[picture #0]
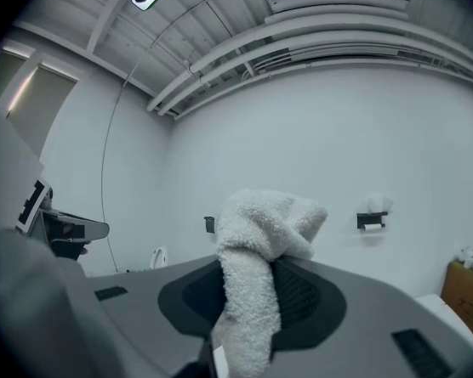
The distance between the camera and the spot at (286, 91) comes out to 98.3 centimeters.
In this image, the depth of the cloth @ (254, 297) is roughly 7.2 centimeters.
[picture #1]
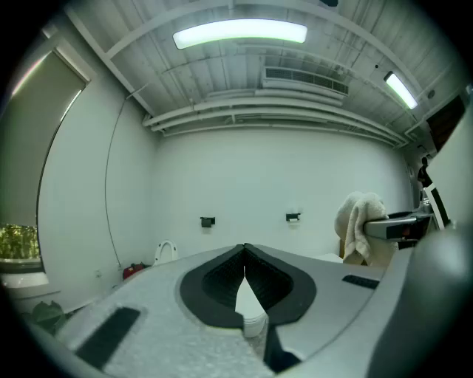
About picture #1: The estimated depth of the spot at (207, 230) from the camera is 144.2 centimeters.
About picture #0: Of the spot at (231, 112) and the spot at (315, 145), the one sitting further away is the spot at (231, 112).
